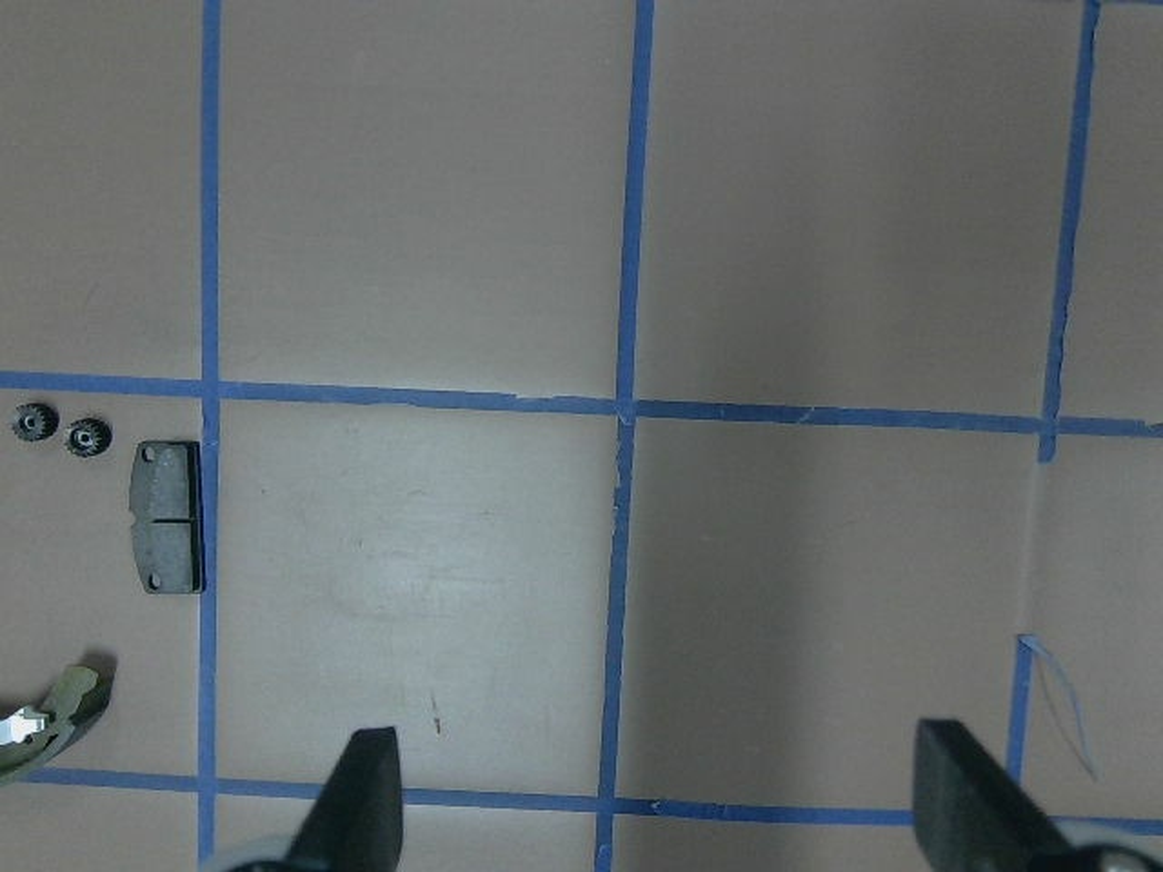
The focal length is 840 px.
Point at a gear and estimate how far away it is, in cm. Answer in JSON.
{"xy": [86, 436], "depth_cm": 48.7}
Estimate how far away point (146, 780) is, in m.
0.511
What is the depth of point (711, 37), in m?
0.467
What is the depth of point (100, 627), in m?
0.503
